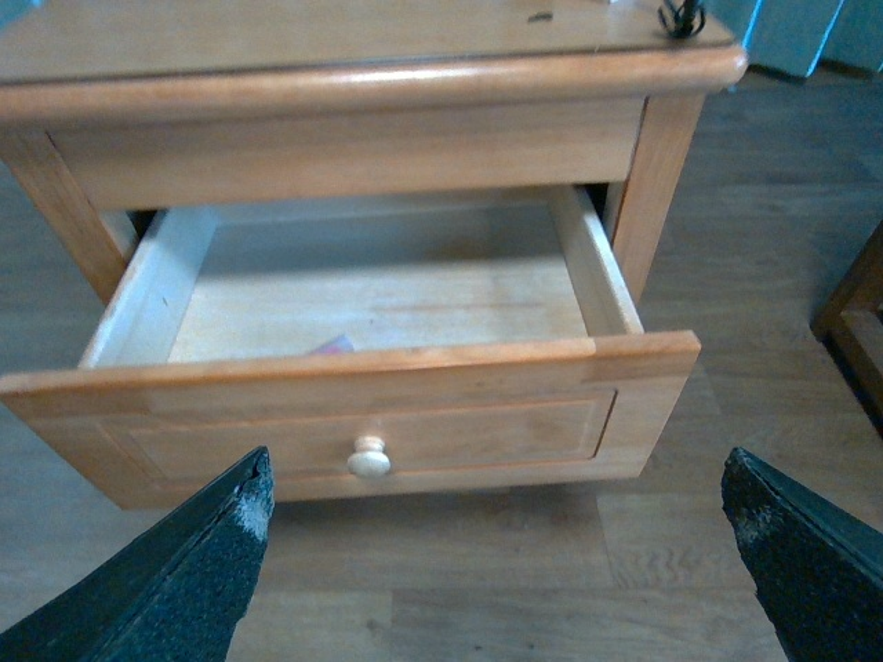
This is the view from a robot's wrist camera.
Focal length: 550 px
Question: With sorted(objs, key=lambda o: o.x), would the drawer at x=152, y=297 appear before or after a detection at the image's centre column?
Answer: before

Question: To slide the drawer at x=152, y=297 away from the centre of the photo, which side of it should you push on, left or right?
Answer: right

Question: As the wrist camera sees it, which direction, left or right, brings the gripper toward contact with the knob at x=369, y=457?
Answer: left

